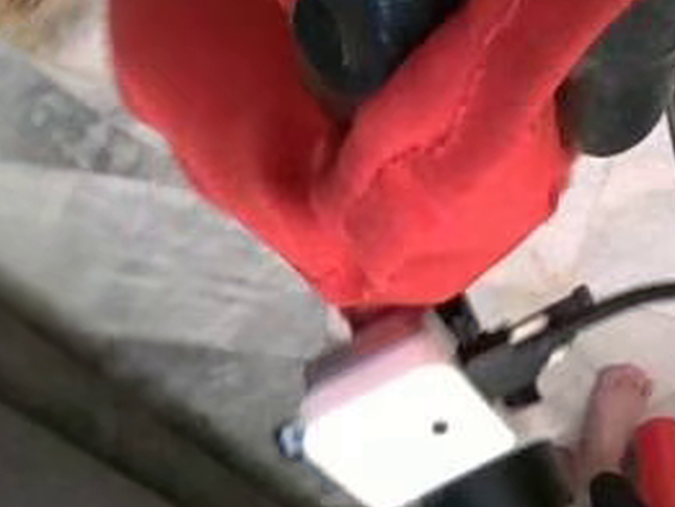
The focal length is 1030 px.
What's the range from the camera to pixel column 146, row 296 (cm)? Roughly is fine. 132
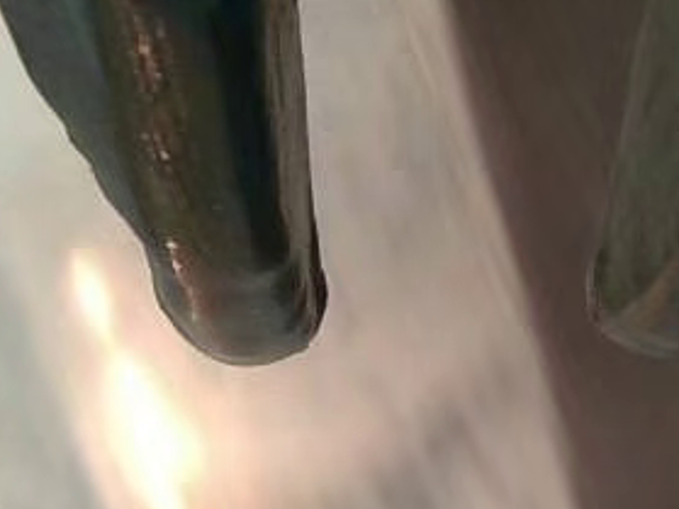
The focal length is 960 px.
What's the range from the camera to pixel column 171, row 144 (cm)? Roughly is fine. 6
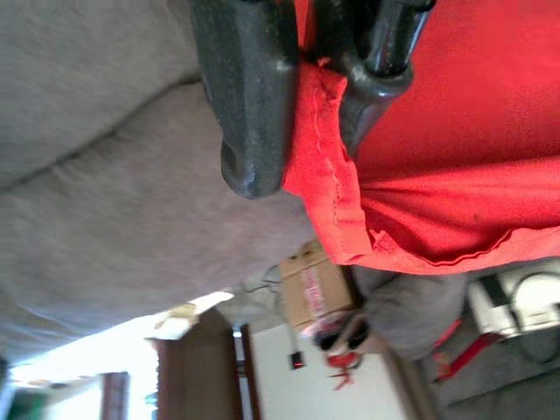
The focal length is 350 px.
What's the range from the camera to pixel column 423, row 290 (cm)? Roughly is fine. 86
